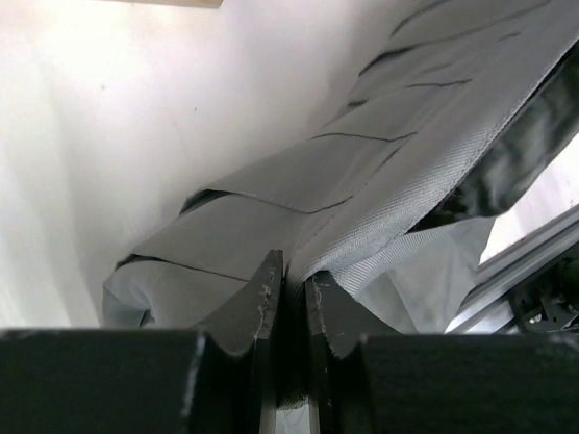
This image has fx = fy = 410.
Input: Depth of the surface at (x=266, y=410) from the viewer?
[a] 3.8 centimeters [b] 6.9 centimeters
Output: b
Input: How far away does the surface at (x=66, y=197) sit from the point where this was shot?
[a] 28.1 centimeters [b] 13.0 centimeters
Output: a
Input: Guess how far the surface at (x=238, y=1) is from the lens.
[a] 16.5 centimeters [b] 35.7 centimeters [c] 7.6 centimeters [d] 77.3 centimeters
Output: b
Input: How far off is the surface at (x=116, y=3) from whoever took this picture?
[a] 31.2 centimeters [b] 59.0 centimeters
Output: a
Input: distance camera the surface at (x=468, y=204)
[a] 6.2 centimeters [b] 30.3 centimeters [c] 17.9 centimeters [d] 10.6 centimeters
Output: b
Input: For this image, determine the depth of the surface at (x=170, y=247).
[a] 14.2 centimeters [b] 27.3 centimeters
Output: b
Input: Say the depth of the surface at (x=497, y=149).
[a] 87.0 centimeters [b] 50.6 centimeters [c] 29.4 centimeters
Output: c
